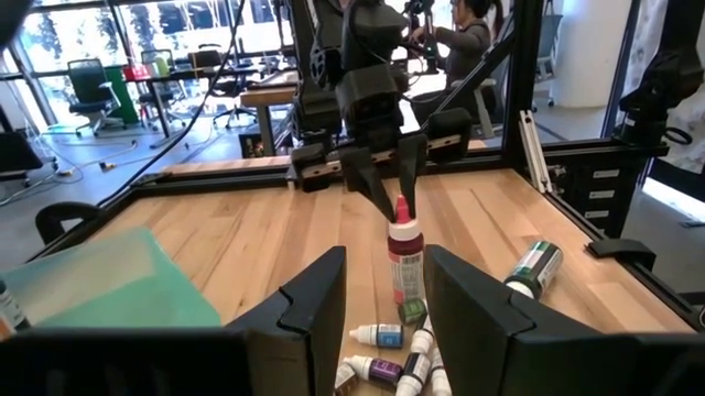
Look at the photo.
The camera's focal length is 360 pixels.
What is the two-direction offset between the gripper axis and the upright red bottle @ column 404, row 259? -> Right 0.035 m, down 0.107 m.
